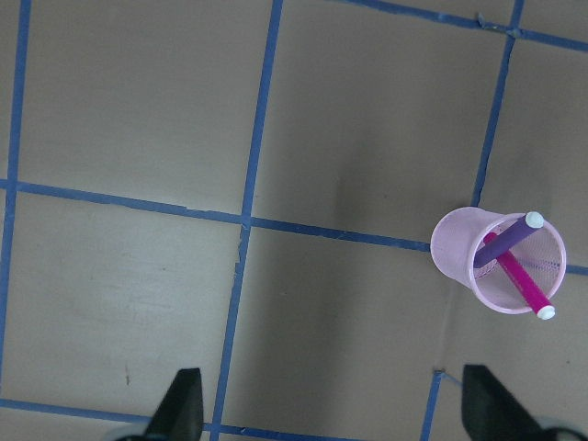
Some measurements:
Tell me the distance from the viewpoint to the spot at pixel <378, 20>. Roughly is fine. 43 centimetres
How far is it from the spot at pixel <378, 20> over to the spot at pixel <108, 103>? Roughly is fine. 29 centimetres
What is the true 3D distance from the spot at pixel <310, 264> to the spot at pixel <390, 21>? Roughly is fine. 27 centimetres
